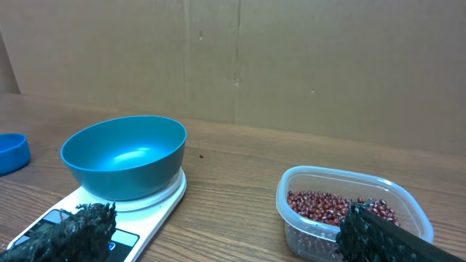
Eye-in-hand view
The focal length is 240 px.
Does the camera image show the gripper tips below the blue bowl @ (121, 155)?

yes

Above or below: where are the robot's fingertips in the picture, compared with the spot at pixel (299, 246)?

above

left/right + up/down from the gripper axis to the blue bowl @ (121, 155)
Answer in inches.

left by 7.3 in, down by 5.3 in

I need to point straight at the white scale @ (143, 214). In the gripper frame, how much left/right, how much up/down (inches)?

left by 4.6 in, down by 6.3 in

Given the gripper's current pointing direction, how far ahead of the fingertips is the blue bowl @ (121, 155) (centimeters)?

27.1 cm

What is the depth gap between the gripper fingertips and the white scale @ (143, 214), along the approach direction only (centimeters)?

16.5 cm

